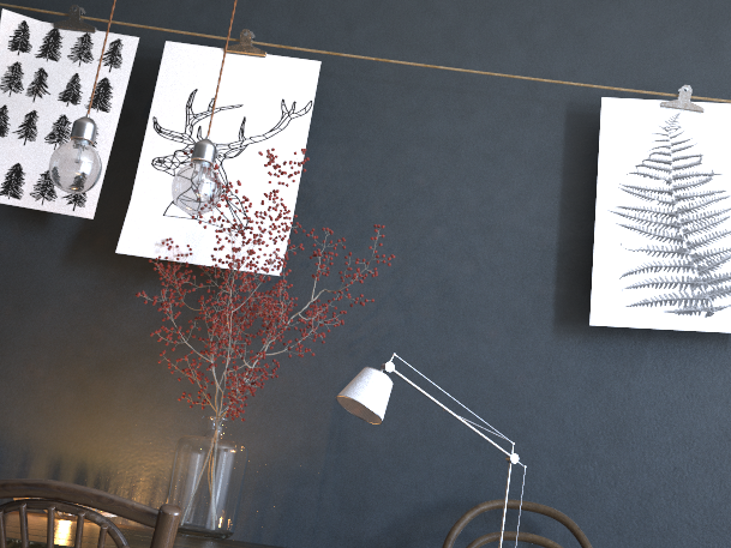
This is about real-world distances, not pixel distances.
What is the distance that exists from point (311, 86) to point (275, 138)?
0.18 meters

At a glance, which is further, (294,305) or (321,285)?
(321,285)

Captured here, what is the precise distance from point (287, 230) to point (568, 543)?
3.61ft

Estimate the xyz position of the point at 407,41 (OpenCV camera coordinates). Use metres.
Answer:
(0.13, -0.69, 3.15)

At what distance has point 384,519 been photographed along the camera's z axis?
2.84 meters

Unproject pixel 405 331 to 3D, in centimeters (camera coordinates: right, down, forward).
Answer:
(11, 16, 295)

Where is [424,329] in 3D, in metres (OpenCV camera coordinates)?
(0.16, 0.15, 2.95)

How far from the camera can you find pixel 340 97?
3.13 m

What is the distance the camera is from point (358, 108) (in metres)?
3.12

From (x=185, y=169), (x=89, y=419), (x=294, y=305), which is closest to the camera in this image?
(x=185, y=169)

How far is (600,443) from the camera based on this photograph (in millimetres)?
2828

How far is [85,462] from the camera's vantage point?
2955 mm

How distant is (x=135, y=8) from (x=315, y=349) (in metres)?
1.19

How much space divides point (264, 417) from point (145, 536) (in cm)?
69

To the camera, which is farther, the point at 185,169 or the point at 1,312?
the point at 1,312

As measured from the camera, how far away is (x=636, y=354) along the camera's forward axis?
287 centimetres

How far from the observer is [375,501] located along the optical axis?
112 inches

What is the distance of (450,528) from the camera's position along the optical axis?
111 inches

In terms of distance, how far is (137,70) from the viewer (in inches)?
127

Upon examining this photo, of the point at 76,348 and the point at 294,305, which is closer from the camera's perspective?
the point at 294,305

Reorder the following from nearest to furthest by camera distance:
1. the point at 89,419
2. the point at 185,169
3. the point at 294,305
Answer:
1. the point at 185,169
2. the point at 294,305
3. the point at 89,419

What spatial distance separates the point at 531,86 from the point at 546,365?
2.70 ft

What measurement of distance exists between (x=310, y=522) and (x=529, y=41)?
59.5 inches
